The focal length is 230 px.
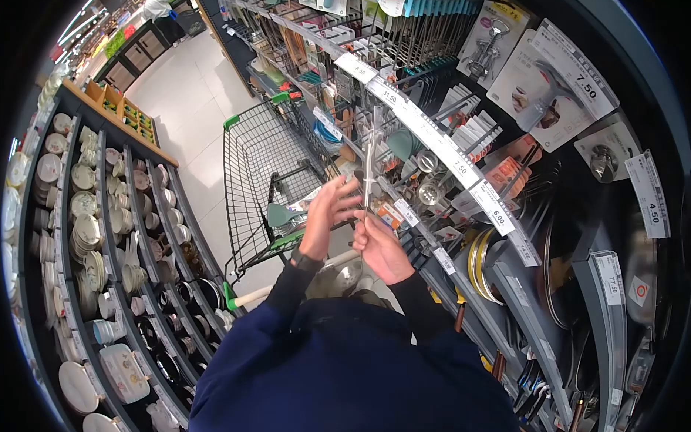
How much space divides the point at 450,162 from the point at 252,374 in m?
0.441

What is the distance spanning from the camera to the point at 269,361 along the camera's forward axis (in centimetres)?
25.6

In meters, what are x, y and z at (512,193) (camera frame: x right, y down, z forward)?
(0.346, -0.051, 0.380)

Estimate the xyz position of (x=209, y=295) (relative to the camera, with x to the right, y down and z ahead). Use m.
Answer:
(-0.953, 0.537, 1.317)

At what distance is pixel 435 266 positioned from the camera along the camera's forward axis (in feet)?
3.288

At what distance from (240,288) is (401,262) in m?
1.683

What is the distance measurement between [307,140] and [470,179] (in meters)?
1.108

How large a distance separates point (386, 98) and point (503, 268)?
447 mm

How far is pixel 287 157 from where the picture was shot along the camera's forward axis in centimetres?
125.2

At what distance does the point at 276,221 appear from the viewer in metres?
1.123

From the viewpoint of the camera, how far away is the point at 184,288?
111.5 centimetres

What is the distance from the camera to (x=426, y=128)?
1.205 ft

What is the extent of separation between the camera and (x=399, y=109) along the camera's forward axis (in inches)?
15.05

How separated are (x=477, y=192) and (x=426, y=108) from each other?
314 millimetres

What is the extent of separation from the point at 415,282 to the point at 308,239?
200 mm

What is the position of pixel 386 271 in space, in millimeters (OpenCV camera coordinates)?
(72, 98, 388)

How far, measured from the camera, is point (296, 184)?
1.232 metres

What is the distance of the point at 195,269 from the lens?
4.925ft
